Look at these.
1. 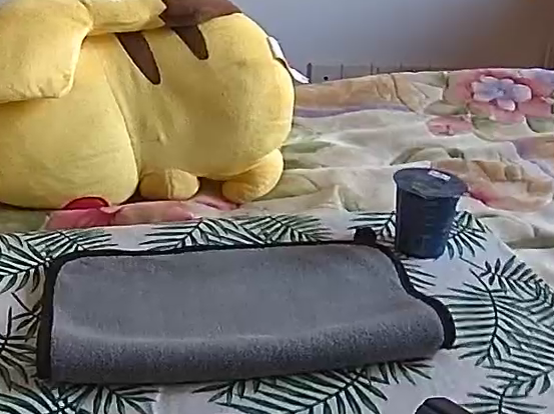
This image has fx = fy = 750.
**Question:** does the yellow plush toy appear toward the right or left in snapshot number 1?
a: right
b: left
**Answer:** b: left

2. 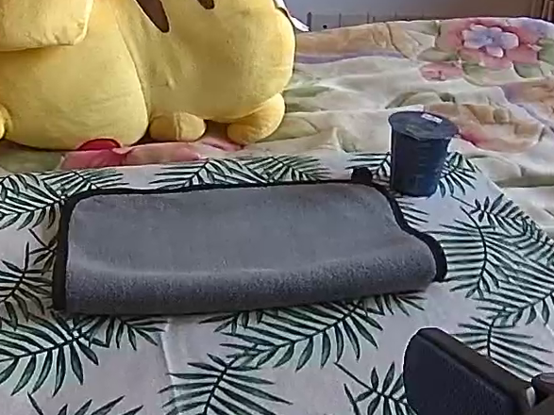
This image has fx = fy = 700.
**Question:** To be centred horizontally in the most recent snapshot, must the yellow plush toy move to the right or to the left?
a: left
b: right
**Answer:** b: right

